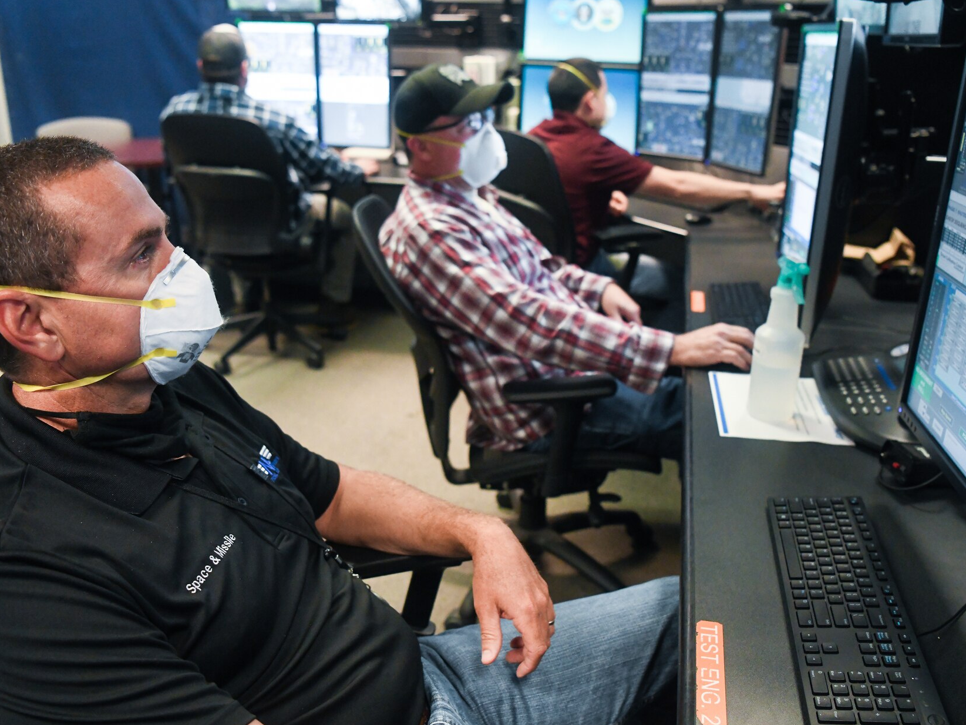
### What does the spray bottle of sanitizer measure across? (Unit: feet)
0.2 ft

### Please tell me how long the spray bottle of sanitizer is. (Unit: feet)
0.7 ft

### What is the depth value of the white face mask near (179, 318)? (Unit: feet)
4.0 ft

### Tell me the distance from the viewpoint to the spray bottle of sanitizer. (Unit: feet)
5.0 ft

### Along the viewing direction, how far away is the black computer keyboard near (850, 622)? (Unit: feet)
3.7 ft

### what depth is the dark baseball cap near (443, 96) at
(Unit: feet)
6.4 ft

